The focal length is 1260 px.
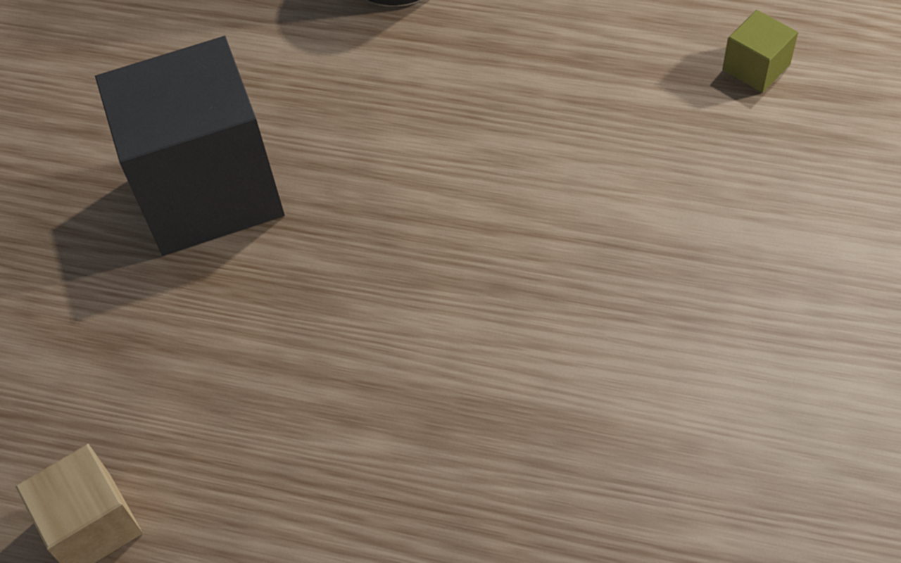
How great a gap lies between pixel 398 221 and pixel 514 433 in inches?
6.52

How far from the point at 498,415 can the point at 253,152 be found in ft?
0.694

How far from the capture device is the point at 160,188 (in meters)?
0.743

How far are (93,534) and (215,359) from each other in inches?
5.22

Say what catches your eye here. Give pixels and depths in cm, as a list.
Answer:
- box (190, 145): 72.3 cm

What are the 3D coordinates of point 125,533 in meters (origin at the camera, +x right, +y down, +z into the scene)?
(-0.176, 0.136, 0.683)

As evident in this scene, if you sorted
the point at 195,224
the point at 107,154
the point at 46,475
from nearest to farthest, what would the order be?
the point at 46,475, the point at 195,224, the point at 107,154

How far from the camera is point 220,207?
2.548ft

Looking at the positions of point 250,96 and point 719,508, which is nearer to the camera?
point 719,508

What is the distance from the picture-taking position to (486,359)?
0.741 m

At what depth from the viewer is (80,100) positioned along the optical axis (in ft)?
2.854

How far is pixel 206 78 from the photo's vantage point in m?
0.743

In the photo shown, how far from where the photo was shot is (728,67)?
0.842m

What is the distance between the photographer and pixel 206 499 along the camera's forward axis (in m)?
0.704

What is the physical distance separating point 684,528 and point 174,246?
1.164ft

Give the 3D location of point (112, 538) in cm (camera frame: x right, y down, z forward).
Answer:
(-18.2, 13.8, 67.8)

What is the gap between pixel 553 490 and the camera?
694mm

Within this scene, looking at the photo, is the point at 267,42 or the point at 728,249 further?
the point at 267,42
